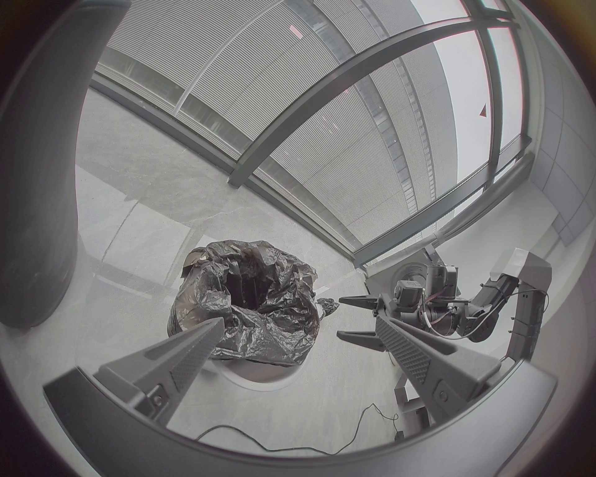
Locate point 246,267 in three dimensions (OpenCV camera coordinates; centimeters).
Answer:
(-9.0, 4.9, 26.8)

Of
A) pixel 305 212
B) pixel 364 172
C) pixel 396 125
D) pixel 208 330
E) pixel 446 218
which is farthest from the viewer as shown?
pixel 446 218

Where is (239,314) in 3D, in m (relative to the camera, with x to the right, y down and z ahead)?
(-0.066, 0.083, 0.161)

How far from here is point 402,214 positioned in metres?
1.382

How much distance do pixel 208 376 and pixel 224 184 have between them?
0.744m

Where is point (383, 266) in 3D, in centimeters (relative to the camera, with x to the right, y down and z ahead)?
(98.0, 32.0, 172.7)

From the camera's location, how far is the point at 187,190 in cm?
51.5

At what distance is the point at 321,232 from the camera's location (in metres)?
1.250

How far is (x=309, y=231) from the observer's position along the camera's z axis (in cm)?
120.8

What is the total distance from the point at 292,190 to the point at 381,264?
1416mm

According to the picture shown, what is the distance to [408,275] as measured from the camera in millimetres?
1374

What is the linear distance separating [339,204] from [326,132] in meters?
0.539

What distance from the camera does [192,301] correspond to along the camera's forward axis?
0.130m

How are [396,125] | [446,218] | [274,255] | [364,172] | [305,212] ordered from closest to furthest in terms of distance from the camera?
[274,255] < [396,125] < [364,172] < [305,212] < [446,218]

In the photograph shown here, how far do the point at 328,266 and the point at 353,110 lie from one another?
3.231 feet

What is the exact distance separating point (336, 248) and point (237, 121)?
123.0 cm

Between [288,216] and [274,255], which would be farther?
[288,216]

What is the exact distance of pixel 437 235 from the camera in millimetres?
1461

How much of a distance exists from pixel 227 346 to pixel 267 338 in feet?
0.164

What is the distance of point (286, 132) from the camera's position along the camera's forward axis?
62.0cm

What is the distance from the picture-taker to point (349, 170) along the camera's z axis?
3.076 ft

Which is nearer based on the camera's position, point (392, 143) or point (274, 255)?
point (274, 255)

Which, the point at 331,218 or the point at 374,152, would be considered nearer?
the point at 374,152
